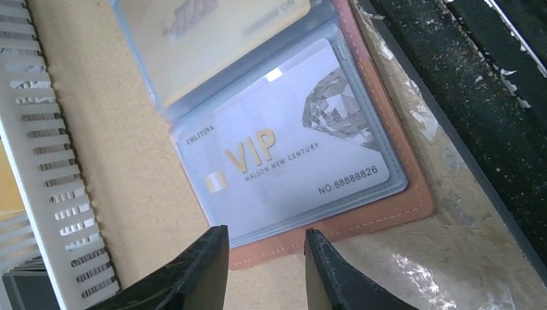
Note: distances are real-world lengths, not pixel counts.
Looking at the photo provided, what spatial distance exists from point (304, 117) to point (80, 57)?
0.153m

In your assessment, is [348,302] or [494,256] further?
[494,256]

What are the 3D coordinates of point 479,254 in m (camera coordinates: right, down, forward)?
(0.070, 0.034, 0.131)

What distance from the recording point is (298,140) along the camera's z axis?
0.149 m

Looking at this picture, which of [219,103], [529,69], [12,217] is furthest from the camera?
[12,217]

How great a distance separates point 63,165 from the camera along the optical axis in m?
0.240

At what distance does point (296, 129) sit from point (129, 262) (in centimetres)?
15.5

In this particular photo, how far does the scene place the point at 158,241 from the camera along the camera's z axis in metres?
0.224

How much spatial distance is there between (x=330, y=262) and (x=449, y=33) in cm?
8.4

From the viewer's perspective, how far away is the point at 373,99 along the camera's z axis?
132mm

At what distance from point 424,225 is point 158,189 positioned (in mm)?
139

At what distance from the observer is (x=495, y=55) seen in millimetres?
115

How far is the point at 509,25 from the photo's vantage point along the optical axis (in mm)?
113

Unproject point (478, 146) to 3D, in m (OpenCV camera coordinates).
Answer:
(0.069, -0.003, 0.131)

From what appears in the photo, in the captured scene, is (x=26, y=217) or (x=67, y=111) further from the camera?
(x=26, y=217)

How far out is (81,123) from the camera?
0.242m

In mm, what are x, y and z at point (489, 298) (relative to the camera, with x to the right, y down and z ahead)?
(74, 50, 132)

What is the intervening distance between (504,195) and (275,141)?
83mm

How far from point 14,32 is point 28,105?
4.3cm

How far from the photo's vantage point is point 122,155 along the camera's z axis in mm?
227

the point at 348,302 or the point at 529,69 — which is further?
the point at 529,69

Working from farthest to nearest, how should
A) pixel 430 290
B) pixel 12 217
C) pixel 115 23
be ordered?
pixel 12 217
pixel 115 23
pixel 430 290

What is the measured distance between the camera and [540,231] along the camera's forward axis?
0.416 feet
